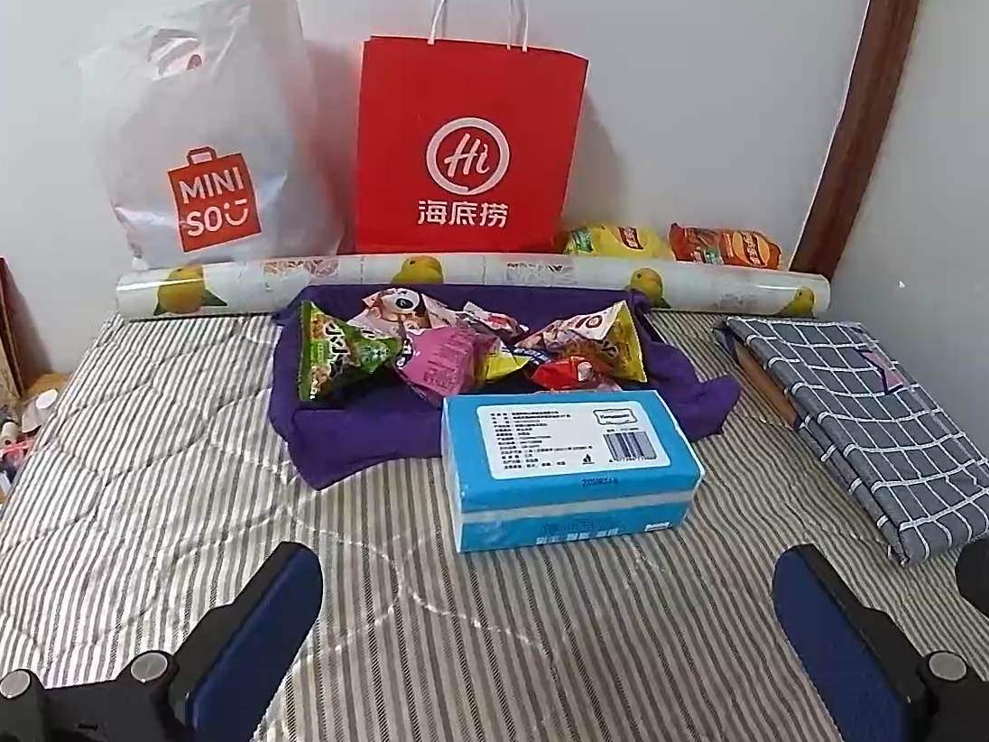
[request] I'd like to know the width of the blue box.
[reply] 98 millimeters
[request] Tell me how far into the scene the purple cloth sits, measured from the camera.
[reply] 366 millimeters
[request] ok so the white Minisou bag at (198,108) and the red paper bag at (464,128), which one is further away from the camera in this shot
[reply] The red paper bag
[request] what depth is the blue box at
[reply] 321 millimeters
